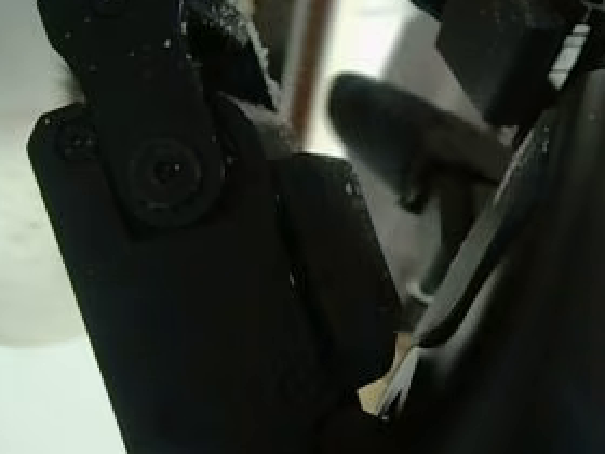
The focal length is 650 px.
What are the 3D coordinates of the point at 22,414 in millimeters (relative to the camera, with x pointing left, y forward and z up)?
(157, 394, -106)

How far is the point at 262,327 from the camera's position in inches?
2.81

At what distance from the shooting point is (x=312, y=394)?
7.0 cm

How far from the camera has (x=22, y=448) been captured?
406mm

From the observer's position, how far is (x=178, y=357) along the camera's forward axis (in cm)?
7.2

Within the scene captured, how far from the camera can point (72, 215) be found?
0.074 metres

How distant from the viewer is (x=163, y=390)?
7.2 cm

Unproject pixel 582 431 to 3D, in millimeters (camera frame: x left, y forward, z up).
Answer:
(-24, 54, -18)

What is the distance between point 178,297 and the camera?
0.072 m

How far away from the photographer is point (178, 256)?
0.073m

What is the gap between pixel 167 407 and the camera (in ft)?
0.235
